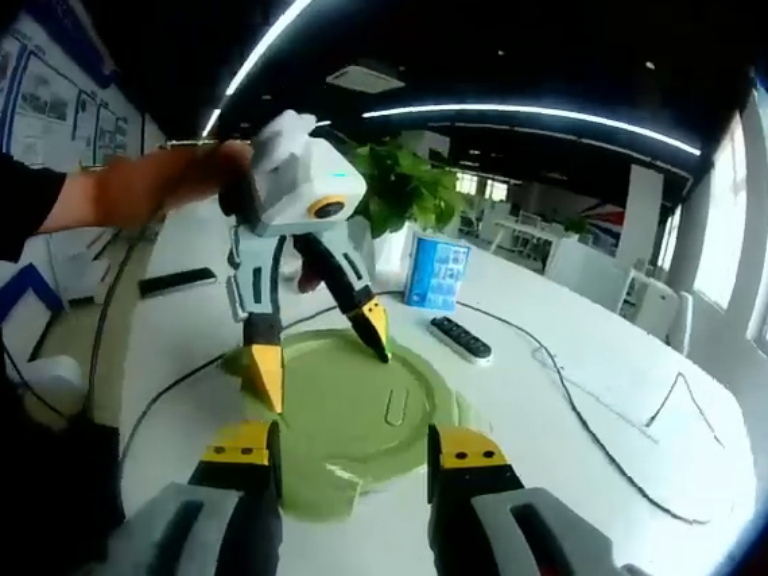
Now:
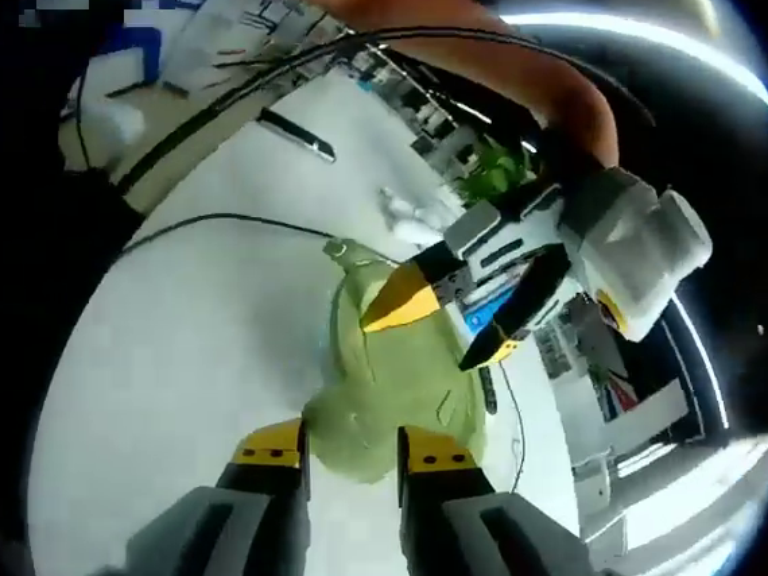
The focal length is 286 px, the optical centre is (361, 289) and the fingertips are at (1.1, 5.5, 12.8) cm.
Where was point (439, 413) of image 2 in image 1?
[386, 417]
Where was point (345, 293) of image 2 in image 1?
[245, 392]
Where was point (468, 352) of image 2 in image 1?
[368, 344]
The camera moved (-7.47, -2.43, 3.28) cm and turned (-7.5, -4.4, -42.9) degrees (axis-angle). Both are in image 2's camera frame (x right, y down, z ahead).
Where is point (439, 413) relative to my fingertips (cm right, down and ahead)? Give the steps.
In image 1: (386, 417)
Lens distortion: too large to triangulate
Depth by eye ≈ 17.7 cm
Right of the camera ≈ 5.3 cm
Down from the camera ≈ 8.4 cm
Offset = (right, down, depth) - fingertips = (5.3, 8.4, 17.7) - (1.1, 5.5, 12.8) = (4.2, 2.9, 4.9) cm
Between the fingers? no
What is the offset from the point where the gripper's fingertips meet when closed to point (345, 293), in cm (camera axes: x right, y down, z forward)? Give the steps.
In image 1: (245, 392)
Lens distortion: too large to triangulate
Depth by eye ≈ 16.7 cm
Right of the camera = (x - centre x) · depth / focal length = (345 - 361) · 16.7 / 286 = -0.9 cm
Down from the camera = (y - centre y) · depth / focal length = (293 - 289) · 16.7 / 286 = 0.2 cm
Offset = (right, down, depth) - fingertips = (-0.9, 0.2, 16.7) - (1.1, 5.5, 12.8) = (-2.0, -5.3, 3.9) cm
Between the fingers? no
